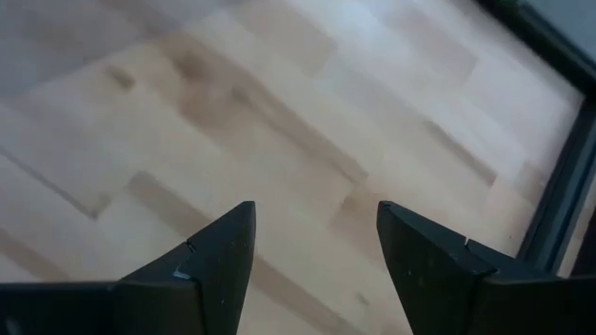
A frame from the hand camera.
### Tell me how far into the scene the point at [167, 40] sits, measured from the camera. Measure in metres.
0.229 metres

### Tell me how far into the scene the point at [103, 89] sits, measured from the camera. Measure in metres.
0.213 metres

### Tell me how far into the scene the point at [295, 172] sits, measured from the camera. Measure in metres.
0.233 metres

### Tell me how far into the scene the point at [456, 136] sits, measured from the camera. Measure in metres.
0.272 metres

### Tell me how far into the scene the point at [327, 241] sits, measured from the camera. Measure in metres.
0.229 metres

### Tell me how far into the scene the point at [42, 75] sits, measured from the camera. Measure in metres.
0.205 metres

